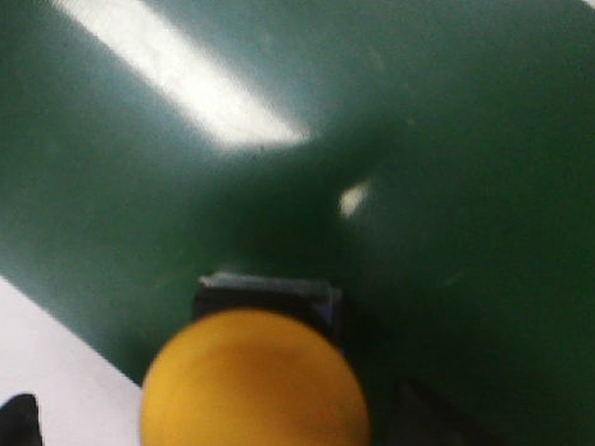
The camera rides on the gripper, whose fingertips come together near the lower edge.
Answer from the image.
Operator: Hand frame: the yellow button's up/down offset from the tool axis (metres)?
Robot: up by 0.011m
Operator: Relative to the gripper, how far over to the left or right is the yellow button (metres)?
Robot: right by 0.005m
